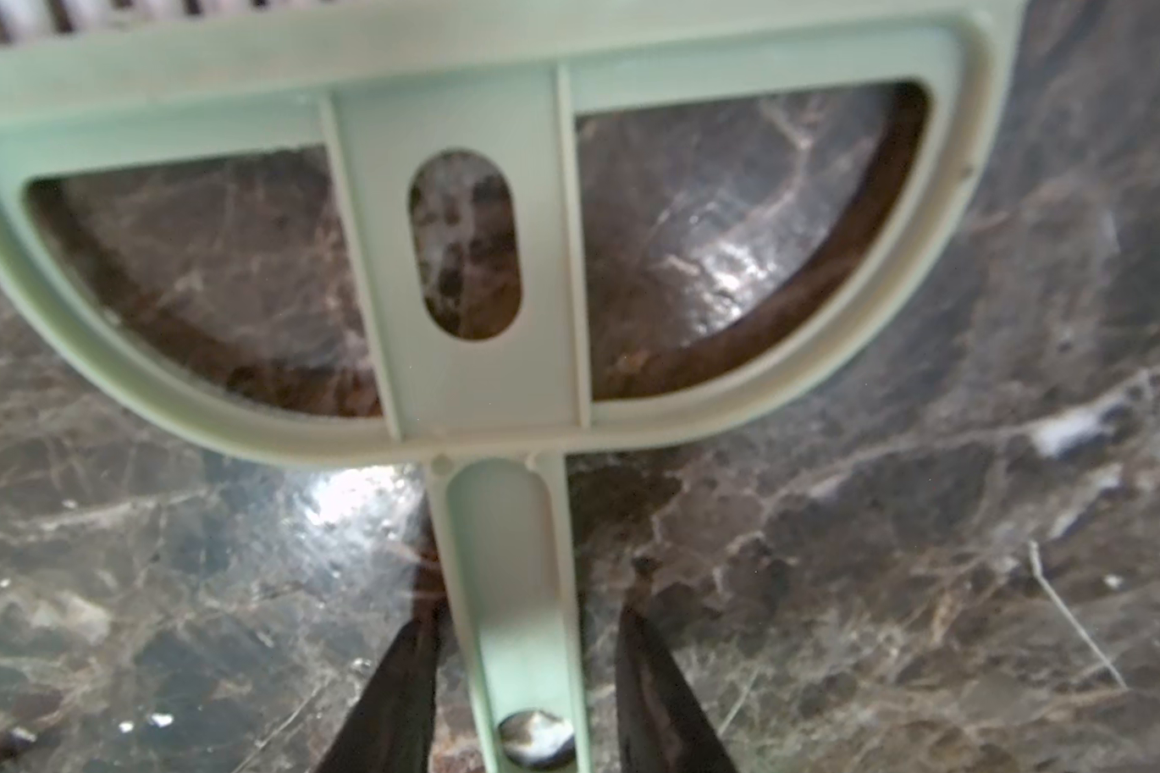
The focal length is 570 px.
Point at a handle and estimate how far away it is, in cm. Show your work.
Location: (502, 521)
Endpoints: (458, 638), (577, 627)
Size in pixels = √((577 − 458)² + (638 − 627)²) = 120 px
Actual size ≈ 1.9 cm
Depth = focal length × actual size ÷ size in pixels = 570 × 1.9 ÷ 120 = 9.0 cm
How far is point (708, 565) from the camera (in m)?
0.089
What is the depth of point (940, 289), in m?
0.070
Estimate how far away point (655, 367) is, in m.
0.075
